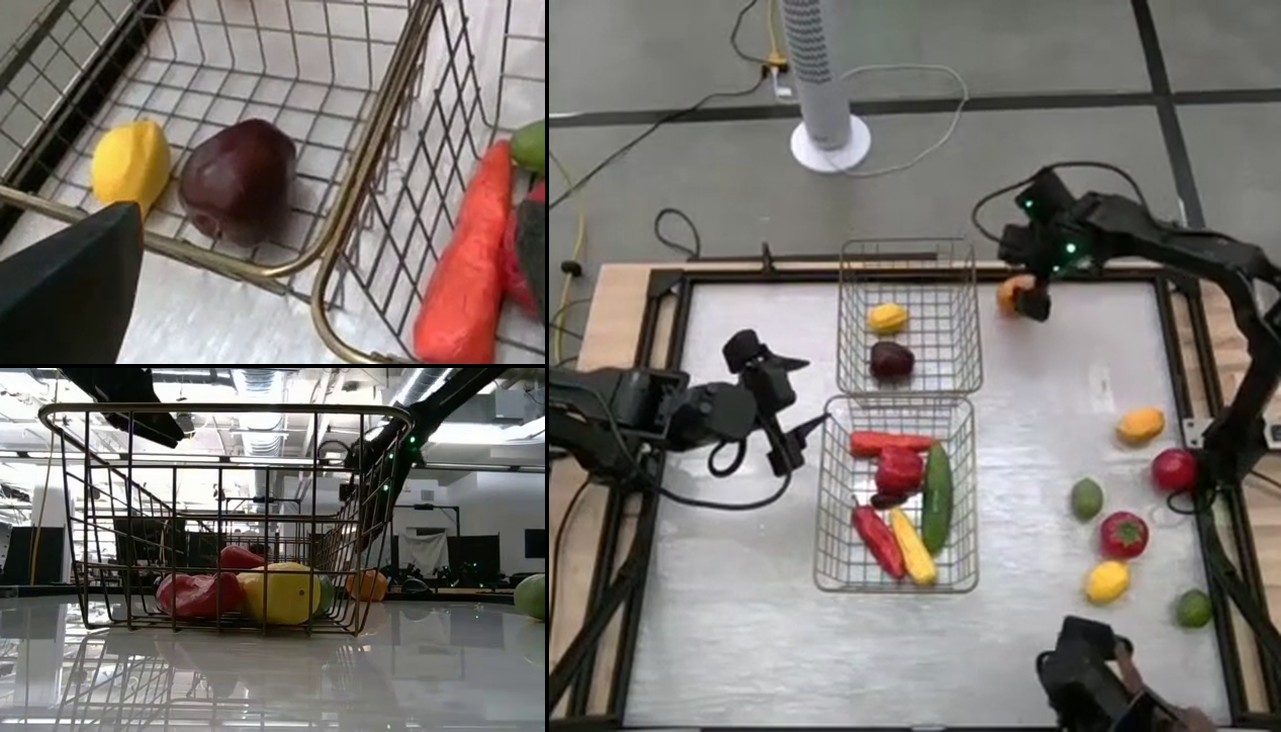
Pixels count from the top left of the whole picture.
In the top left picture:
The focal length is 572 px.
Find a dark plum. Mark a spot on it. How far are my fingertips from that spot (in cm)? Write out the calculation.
Where the fingertips would meet: pixel (328, 230), depth ≈ 11.0 cm
Dark plum: pixel (241, 175), depth ≈ 32.1 cm
Ahead = object depth − fingertip depth = 32.1 − 11.0 = 21.1 cm
Right of the fingertips ≈ -2.9 cm
Down from the fingertips ≈ 0.6 cm
Total distance = √(ahead² + right² + down²) = √(21.1² + (-2.9)² + 0.6²) = 21.3 cm
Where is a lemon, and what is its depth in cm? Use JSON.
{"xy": [130, 161], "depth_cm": 36.3}
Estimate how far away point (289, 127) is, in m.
0.41
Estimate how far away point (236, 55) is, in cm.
47.3
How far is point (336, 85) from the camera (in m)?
0.43
